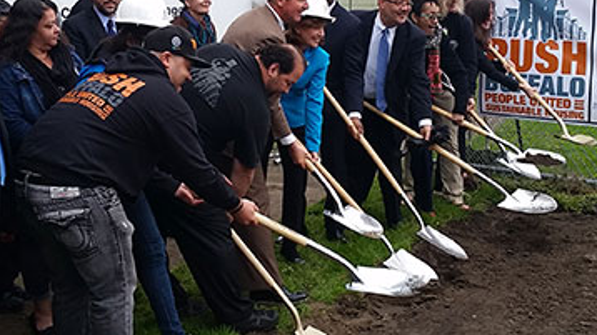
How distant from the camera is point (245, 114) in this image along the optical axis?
4858mm

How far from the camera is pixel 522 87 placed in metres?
8.26

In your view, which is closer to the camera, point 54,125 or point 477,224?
point 54,125

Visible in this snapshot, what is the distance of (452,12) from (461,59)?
0.42 meters

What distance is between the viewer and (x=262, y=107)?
4962 mm

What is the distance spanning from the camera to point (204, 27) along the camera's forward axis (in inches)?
256

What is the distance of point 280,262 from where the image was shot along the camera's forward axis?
6532 mm

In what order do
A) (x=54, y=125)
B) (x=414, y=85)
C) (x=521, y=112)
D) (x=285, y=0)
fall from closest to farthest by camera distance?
(x=54, y=125)
(x=285, y=0)
(x=414, y=85)
(x=521, y=112)

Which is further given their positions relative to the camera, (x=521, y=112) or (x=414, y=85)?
(x=521, y=112)

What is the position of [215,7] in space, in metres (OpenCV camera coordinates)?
(-0.88, -1.70, 9.38)

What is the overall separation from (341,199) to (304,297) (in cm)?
120

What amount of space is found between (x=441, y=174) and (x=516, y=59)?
1347mm

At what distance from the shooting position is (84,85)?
4038mm

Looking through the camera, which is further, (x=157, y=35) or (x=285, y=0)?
(x=285, y=0)

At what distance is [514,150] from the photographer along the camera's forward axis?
8.57m

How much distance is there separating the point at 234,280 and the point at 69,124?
163 cm

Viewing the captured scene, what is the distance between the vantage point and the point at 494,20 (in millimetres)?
8424

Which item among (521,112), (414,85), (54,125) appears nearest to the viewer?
(54,125)

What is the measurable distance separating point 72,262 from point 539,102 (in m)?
5.32

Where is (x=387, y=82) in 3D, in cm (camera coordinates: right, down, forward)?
(71, -68, 715)

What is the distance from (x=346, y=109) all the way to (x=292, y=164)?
0.77 m

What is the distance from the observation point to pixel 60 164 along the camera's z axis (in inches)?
151

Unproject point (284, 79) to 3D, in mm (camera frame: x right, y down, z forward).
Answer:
(-82, -505, 5081)
